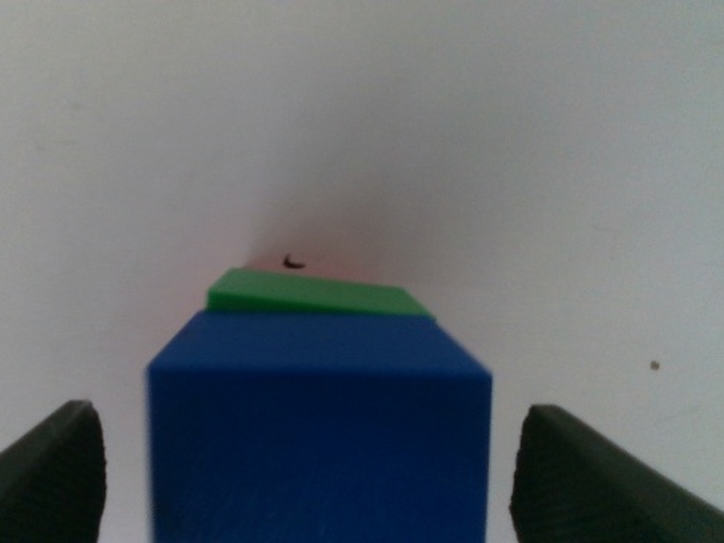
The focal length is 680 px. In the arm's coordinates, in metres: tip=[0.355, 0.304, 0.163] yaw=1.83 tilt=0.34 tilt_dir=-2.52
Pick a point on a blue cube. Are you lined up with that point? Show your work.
Blue cube: at (320, 439)
Where the gripper would land: (310, 447)
Offset right in the image: about 0.001 m
Offset up in the image: about 0.001 m
Image right, in the arm's axes = (cos(yaw), sin(yaw)) = (cos(1.83), sin(1.83)) = (-0.256, 0.967)
Image up, in the arm's axes = (-sin(yaw), cos(yaw)) = (-0.967, -0.256)
Move = offset right * image right + offset up * image up = 0.001 * (-0.256, 0.967) + 0.001 * (-0.967, -0.256) = (-0.001, 0.001) m
Goal = tip + move = (0.355, 0.304) + (-0.001, 0.001) = (0.354, 0.305) m
Distance to move = sqrt((-0.001)^2 + 0.001^2) = 0.001 m
Lined up (within 0.02 m)? 0.001 < 0.02, so yes
